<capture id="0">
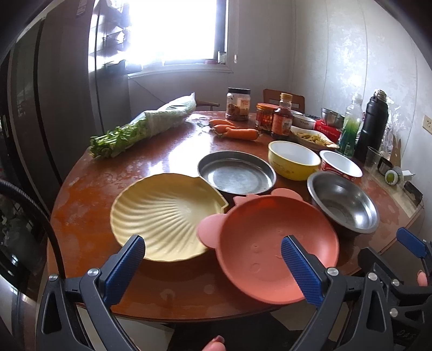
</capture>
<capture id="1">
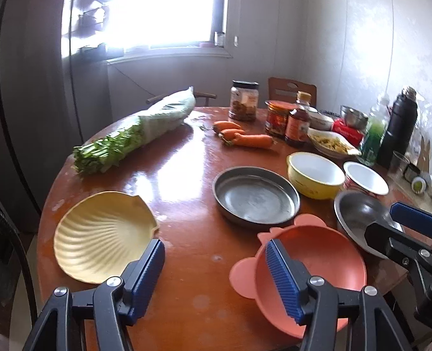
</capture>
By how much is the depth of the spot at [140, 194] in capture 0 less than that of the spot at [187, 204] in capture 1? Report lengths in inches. 2.8 inches
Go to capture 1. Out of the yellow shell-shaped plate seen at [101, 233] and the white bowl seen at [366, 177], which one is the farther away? The white bowl
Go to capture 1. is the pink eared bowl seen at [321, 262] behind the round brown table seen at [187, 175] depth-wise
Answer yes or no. No
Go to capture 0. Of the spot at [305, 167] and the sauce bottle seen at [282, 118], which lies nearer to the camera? The spot at [305, 167]
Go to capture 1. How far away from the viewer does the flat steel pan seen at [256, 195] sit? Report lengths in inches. Roughly 12.6 inches
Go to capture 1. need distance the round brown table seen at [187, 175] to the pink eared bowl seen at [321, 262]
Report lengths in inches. Roughly 10.5 inches
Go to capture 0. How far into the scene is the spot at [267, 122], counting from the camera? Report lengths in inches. Roughly 20.1 inches
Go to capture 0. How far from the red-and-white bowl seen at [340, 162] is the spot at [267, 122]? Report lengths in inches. Roughly 11.2 inches
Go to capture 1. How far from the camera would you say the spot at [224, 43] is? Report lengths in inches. Roughly 48.2 inches
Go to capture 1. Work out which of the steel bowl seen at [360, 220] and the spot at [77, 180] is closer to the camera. The steel bowl seen at [360, 220]
